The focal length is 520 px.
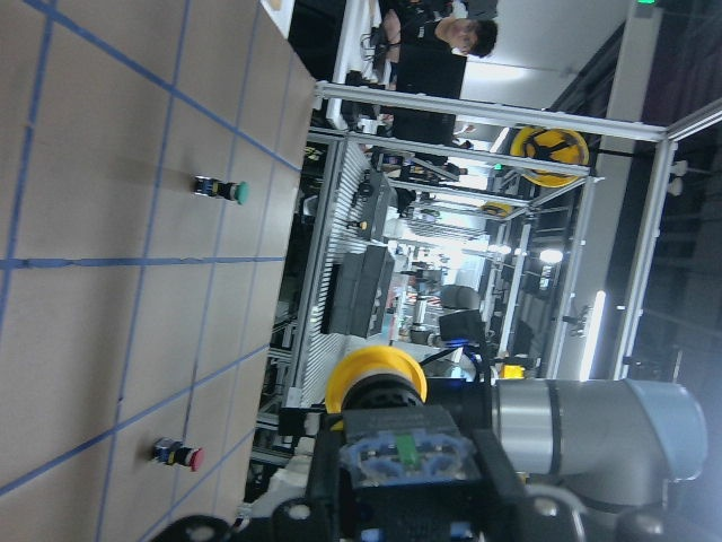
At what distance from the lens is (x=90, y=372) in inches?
26.21

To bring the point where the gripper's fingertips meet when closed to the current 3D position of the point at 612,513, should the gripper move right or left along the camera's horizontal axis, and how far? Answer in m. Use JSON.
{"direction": "right", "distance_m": 0.176}

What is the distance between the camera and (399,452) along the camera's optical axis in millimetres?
136

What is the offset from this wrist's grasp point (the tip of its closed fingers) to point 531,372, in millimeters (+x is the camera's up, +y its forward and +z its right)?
(-46, 375, 158)

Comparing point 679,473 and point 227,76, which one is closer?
point 679,473

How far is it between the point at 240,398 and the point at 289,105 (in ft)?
2.393

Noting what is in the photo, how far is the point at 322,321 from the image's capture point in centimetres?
194.9

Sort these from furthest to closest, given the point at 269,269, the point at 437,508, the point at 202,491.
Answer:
the point at 269,269
the point at 202,491
the point at 437,508

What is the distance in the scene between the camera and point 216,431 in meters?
1.172

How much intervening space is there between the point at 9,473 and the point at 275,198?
86.2 centimetres

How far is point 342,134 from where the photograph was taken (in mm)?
1747

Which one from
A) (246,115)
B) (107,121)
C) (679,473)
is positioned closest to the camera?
(679,473)

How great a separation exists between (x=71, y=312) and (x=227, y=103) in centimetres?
46.9

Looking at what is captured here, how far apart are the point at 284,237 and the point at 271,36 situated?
0.551 m

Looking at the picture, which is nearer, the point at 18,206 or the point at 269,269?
the point at 18,206

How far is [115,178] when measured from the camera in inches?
25.22

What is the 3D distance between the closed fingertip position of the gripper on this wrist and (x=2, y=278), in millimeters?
492

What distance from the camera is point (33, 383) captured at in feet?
1.853

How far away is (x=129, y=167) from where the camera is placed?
0.665 meters

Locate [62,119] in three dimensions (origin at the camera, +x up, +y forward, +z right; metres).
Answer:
(0.154, 0.533, -0.310)

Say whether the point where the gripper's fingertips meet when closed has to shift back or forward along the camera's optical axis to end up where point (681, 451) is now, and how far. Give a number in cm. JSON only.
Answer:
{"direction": "forward", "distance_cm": 22.6}

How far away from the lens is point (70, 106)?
0.540m

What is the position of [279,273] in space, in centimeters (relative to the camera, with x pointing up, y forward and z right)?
(-1.1, 144.4, -24.0)

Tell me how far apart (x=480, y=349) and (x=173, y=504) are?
85.4 centimetres

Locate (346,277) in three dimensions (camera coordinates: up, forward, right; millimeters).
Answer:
(-27, 1979, -72)

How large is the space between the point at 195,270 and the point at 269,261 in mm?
428

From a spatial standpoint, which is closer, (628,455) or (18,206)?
(628,455)
